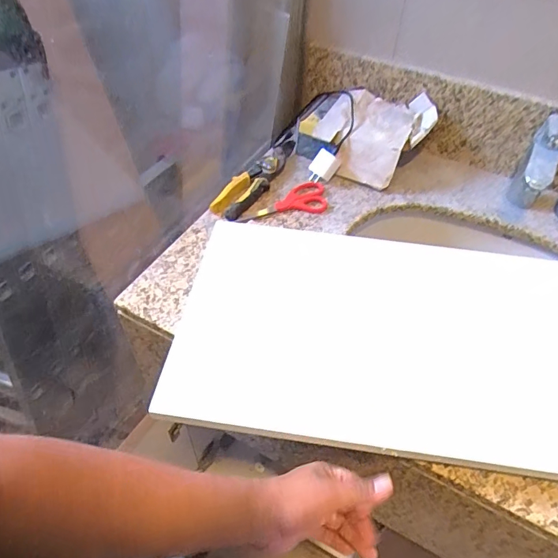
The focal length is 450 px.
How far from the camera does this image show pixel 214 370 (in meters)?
0.677

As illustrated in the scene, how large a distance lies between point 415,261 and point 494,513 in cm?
32.3

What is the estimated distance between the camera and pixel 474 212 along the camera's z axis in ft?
2.493

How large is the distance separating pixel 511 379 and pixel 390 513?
0.245 meters

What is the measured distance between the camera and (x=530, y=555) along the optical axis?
513 millimetres

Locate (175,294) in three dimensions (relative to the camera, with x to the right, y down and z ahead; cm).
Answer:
(-14.7, 2.1, 63.9)

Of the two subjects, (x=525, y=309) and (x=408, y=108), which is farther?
(x=408, y=108)

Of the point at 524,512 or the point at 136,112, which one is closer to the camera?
the point at 524,512

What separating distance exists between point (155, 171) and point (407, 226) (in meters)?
0.770

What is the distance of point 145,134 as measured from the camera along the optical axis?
113.9cm

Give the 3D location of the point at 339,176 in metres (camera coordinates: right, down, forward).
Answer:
(0.110, -0.186, 0.803)

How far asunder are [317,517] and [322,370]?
29.3 centimetres

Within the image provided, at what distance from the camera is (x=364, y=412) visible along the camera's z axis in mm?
685

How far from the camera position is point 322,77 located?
2.922 feet

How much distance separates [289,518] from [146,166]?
1068mm

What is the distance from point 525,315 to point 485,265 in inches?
3.29

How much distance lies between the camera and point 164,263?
0.675 m

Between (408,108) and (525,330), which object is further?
(408,108)

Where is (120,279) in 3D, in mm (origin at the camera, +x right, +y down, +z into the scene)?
(-234, 0, 664)

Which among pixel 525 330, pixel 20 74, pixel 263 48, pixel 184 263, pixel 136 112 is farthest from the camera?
pixel 136 112

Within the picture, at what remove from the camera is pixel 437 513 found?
56.7 cm

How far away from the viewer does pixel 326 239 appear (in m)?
0.672

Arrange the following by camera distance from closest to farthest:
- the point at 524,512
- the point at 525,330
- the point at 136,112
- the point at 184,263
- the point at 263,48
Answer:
the point at 524,512 < the point at 525,330 < the point at 184,263 < the point at 263,48 < the point at 136,112
